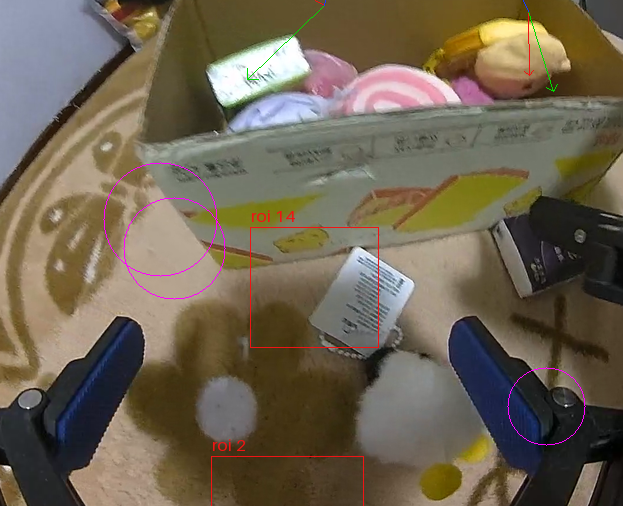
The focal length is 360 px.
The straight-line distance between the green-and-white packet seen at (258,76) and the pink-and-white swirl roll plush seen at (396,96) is 74 mm.
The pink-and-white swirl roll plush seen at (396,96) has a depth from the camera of 163 mm.
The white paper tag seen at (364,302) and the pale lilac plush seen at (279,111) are 107 mm apart.
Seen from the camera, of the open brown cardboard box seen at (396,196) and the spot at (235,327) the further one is the spot at (235,327).
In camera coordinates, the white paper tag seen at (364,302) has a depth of 192 mm.
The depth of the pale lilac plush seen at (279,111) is 141 mm.
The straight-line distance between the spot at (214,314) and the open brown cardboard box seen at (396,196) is 116 mm.
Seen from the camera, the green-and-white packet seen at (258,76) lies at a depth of 175 mm.
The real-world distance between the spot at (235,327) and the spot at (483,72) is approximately 205 mm.
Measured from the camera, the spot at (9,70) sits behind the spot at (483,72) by 469 mm.
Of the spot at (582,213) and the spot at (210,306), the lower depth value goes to the spot at (582,213).
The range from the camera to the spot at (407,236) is 196 mm.
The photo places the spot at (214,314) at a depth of 195 mm.
